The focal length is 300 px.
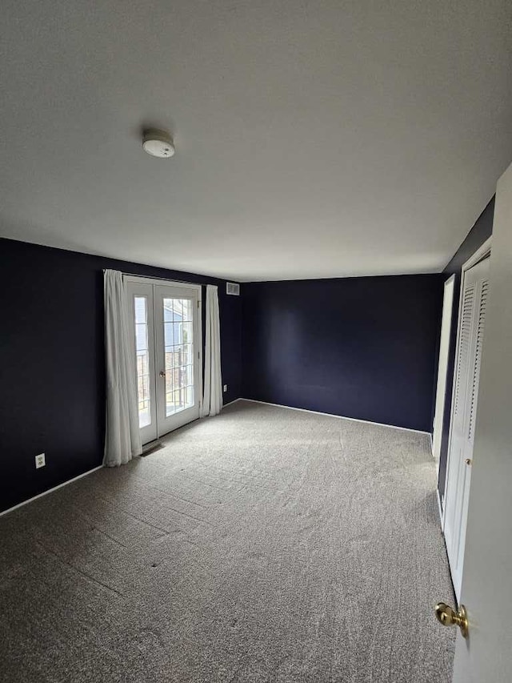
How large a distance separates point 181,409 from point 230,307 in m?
1.99

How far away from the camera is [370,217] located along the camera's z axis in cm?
173

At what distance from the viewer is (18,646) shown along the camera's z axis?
149 centimetres

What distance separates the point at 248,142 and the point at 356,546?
2570 mm

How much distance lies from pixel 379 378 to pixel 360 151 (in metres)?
3.97

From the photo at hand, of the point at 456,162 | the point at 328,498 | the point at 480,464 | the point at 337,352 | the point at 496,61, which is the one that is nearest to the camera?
the point at 496,61

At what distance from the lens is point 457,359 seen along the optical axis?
2.25 metres

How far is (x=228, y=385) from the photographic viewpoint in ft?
17.9

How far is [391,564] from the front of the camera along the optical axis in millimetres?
2002

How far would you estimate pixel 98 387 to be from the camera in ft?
10.5

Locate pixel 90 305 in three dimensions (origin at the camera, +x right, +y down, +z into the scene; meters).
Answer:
(-1.73, -0.38, 3.08)

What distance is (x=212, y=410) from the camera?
489 centimetres

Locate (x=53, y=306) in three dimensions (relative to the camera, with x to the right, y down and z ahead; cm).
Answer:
(-190, -33, 276)

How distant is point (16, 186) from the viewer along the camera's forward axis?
1354mm

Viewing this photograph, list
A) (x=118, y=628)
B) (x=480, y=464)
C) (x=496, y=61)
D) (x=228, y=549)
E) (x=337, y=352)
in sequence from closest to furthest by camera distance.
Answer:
(x=496, y=61), (x=480, y=464), (x=118, y=628), (x=228, y=549), (x=337, y=352)

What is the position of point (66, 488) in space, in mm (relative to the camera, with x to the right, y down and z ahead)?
(-1826, 1421, 2848)

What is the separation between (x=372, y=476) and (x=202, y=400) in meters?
2.74

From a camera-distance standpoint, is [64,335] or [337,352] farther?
[337,352]

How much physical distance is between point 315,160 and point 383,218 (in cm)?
84

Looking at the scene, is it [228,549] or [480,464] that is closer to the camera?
[480,464]

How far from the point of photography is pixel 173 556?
2047 millimetres

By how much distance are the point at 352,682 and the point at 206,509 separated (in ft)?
4.87

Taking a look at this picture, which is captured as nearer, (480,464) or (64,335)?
(480,464)
